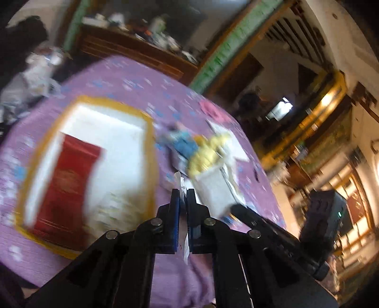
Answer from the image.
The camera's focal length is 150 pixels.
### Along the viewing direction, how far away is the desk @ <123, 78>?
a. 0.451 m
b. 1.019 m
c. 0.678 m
a. 0.451 m

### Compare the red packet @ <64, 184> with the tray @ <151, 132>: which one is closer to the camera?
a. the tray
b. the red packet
b. the red packet

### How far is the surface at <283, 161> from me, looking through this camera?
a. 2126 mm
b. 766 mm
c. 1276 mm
a. 2126 mm

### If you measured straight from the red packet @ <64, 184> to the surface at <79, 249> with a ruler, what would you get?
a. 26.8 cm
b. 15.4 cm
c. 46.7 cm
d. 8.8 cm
d. 8.8 cm

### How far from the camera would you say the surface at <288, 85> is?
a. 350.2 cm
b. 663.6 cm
a. 350.2 cm

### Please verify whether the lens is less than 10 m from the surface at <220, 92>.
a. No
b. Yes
b. Yes

